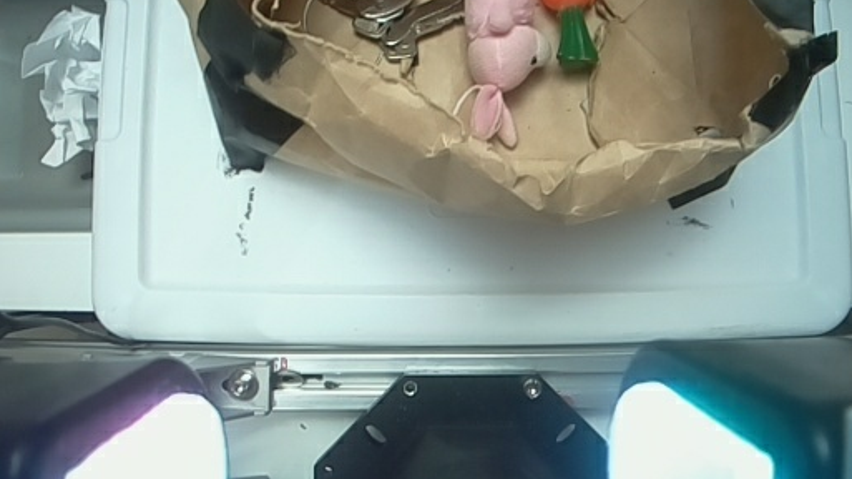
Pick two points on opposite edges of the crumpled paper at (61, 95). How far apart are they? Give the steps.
Actual size ≈ 9.4 cm
Edges: (61, 10), (61, 163)
Apparent size = 163 − 10 = 153 px
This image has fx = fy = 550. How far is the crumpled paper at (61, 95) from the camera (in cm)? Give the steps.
Distance = focal length × actual size / apparent size = 550 × 9.4 / 153 = 33.8 cm
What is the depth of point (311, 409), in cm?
28.4
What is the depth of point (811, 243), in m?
0.285
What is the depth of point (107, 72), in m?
0.302
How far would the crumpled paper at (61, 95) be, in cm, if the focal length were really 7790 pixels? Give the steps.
Distance = focal length × actual size / apparent size = 7790 × 9.4 / 153 = 478.6 cm
